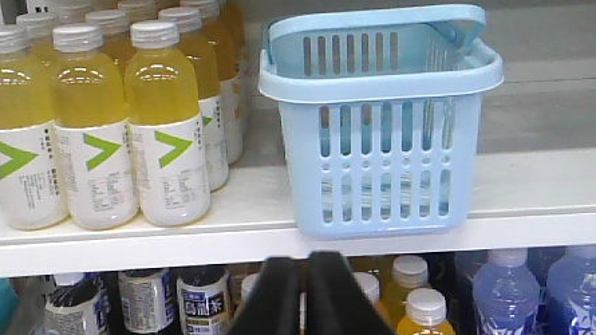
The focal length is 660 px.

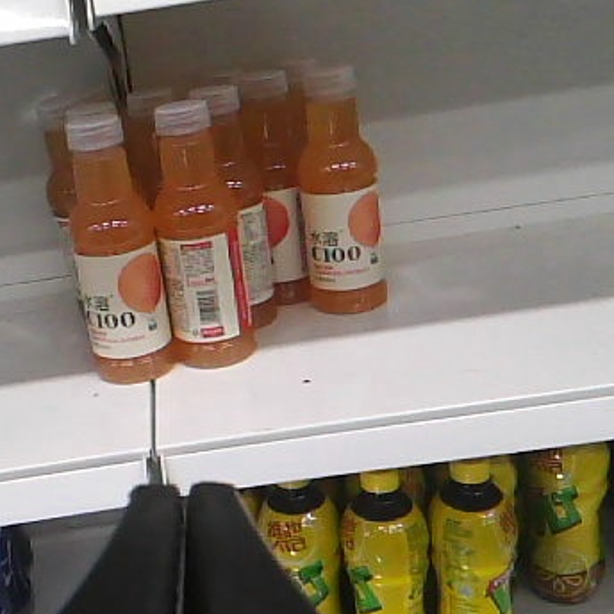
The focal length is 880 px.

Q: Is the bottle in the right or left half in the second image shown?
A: left
